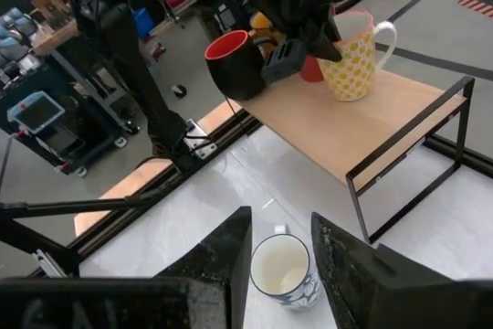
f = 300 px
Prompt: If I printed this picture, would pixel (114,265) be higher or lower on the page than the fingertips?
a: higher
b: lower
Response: b

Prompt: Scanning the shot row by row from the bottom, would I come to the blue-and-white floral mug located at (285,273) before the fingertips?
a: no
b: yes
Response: b

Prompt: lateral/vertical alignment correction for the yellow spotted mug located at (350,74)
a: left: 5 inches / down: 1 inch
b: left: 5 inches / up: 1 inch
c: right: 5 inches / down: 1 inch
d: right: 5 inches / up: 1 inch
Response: d

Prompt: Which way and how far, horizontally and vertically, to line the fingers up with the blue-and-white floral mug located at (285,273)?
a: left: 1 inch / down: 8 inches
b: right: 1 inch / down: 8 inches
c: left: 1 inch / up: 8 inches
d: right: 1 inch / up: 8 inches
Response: b

